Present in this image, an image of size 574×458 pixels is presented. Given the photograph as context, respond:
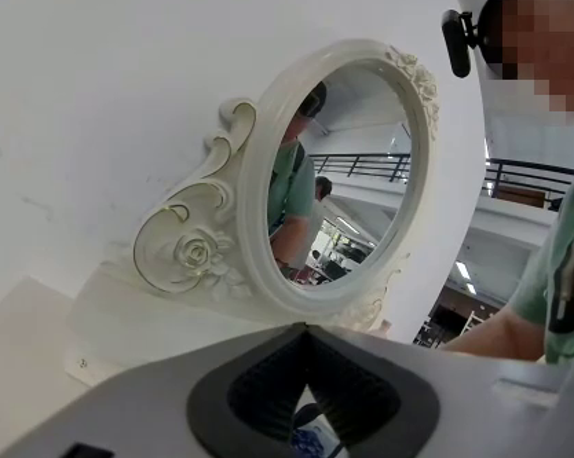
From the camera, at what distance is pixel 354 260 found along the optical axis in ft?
1.825

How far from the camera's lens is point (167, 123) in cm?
25.7

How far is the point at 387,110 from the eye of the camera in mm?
475

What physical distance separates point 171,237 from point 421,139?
0.672 metres

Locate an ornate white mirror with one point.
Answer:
(336, 187)

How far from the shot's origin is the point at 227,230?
32.2 cm

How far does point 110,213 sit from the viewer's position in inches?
9.94

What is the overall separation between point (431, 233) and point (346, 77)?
62.4 cm

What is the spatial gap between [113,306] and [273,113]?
0.385m

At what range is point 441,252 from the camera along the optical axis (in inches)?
32.35

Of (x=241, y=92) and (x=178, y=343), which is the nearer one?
(x=241, y=92)

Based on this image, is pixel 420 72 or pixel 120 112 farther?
pixel 420 72

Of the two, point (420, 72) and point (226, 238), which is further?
point (420, 72)

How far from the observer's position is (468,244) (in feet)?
10.455

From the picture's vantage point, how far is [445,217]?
73.5 cm

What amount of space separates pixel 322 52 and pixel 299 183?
0.826 ft

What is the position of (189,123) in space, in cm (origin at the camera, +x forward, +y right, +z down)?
(26.9, -14.4, -15.3)

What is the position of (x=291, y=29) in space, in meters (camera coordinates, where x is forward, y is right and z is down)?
(0.279, 0.002, -0.350)
